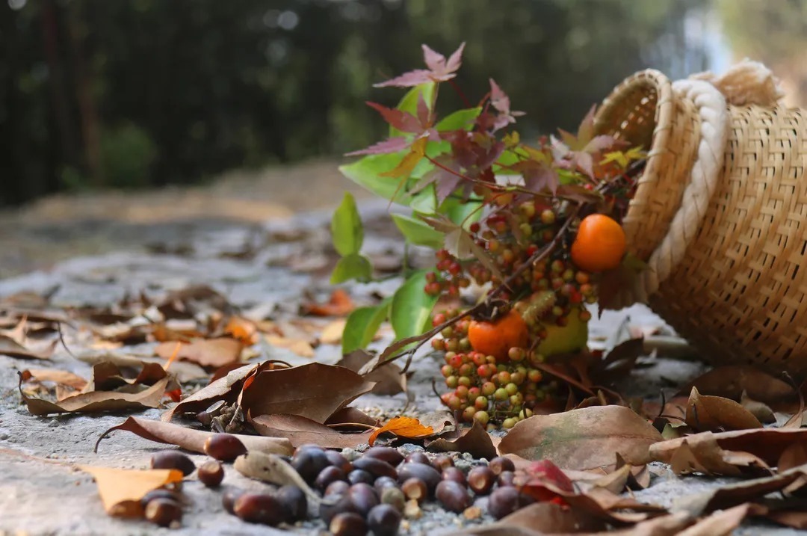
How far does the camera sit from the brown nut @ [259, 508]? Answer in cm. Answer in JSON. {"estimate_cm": 43.0}
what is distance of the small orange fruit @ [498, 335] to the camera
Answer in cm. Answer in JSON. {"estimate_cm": 55.4}
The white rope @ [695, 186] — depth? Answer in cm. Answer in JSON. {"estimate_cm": 55.4}
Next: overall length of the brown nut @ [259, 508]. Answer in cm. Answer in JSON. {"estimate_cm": 1.8}
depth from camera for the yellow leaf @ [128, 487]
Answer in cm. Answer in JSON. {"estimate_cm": 44.0}
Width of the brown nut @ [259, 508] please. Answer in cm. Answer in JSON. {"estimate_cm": 1.1}
